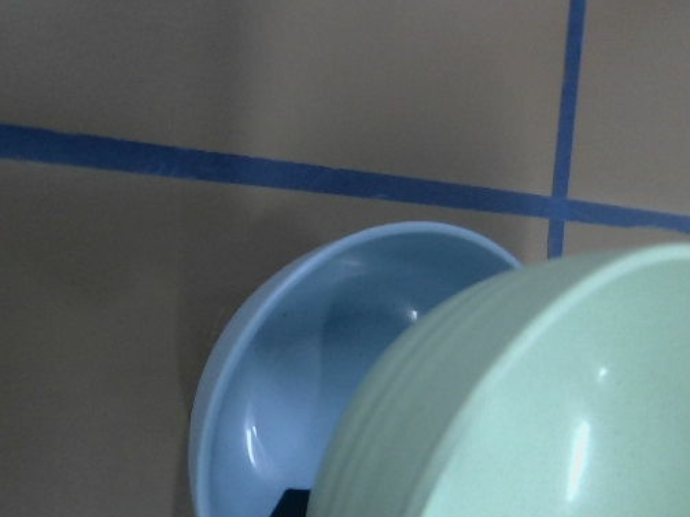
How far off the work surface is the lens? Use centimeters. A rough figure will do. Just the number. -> 20
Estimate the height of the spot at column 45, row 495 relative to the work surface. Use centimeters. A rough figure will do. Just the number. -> 0
